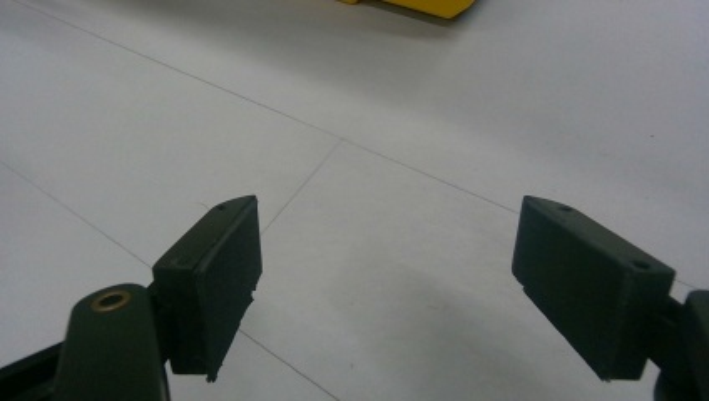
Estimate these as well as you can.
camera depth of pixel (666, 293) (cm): 6.4
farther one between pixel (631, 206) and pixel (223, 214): pixel (631, 206)
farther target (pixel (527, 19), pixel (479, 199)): pixel (527, 19)
